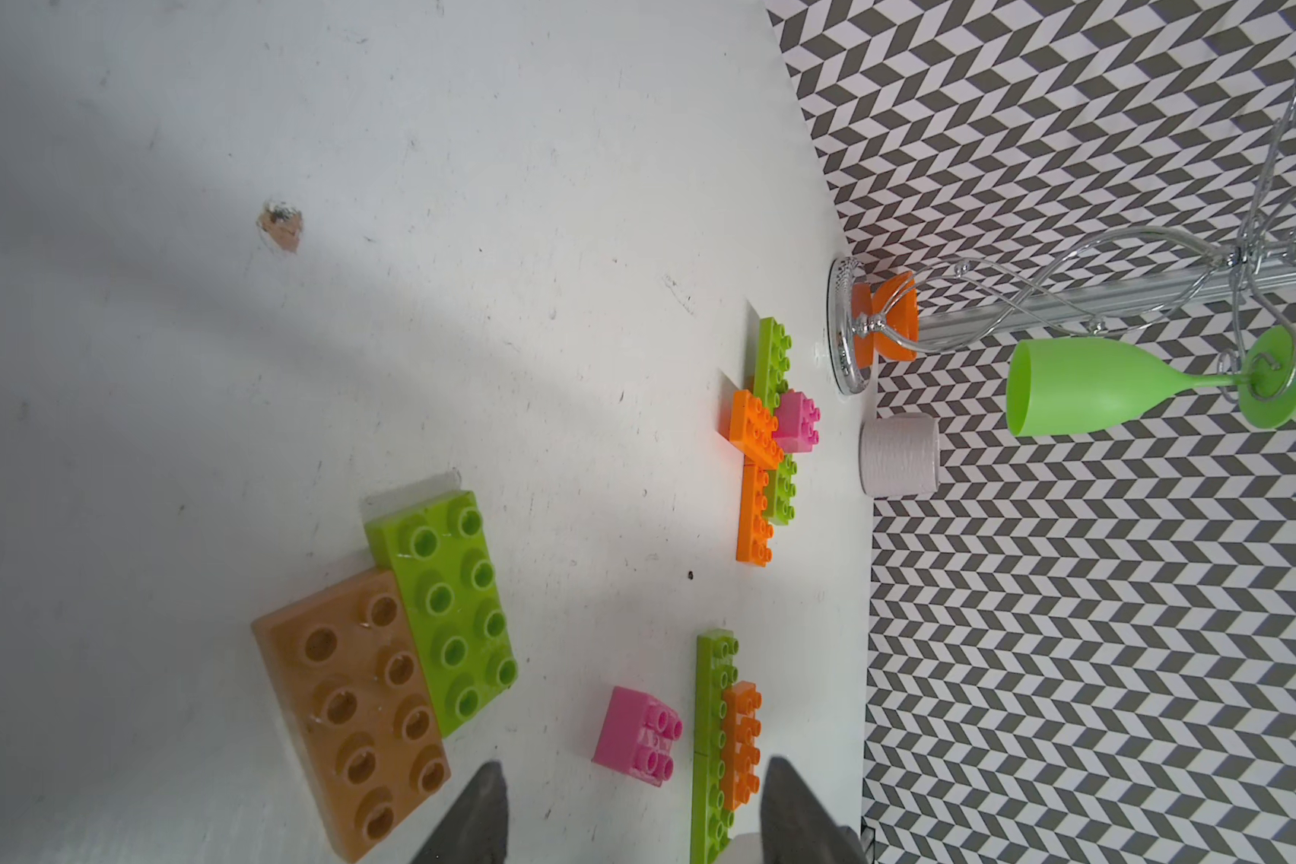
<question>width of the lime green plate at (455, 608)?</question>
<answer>Around 1 inch</answer>
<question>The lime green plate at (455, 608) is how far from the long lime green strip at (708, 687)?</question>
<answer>Around 8 inches</answer>
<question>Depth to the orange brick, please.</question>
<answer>Around 12 inches</answer>
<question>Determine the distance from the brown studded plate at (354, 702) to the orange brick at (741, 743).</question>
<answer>Around 10 inches</answer>
